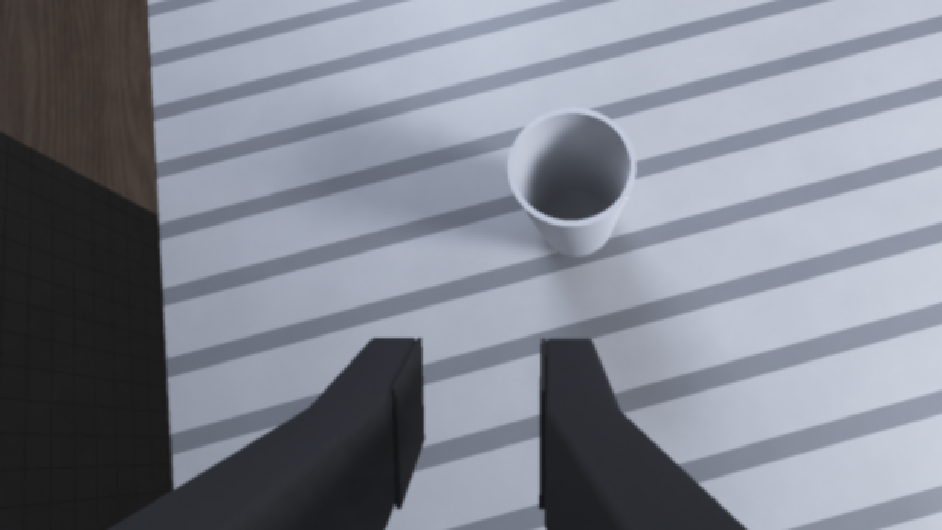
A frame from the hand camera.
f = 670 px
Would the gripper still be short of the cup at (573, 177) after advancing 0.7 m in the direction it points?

no

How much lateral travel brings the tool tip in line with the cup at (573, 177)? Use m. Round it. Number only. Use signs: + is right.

0.03

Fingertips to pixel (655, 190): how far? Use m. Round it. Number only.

0.34

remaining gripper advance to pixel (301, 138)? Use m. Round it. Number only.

0.37

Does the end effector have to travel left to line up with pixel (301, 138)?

yes

